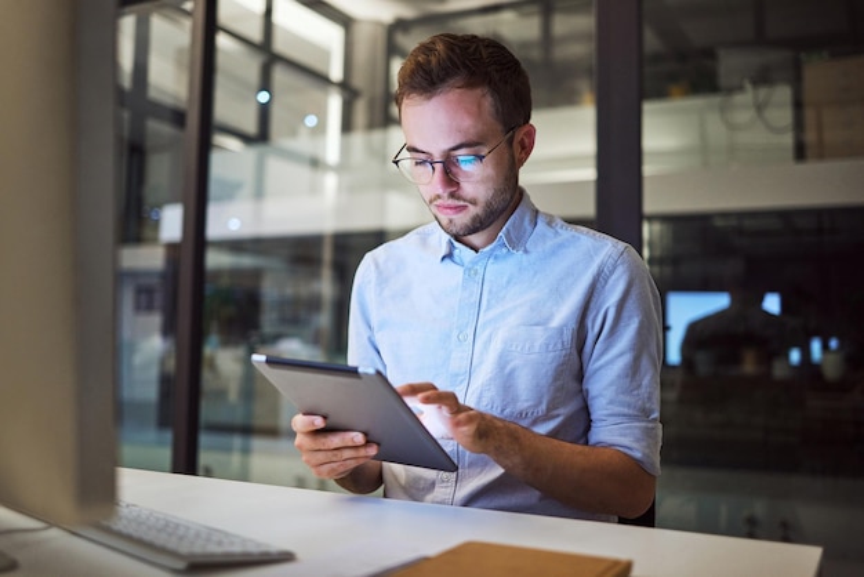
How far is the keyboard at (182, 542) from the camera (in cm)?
76.7
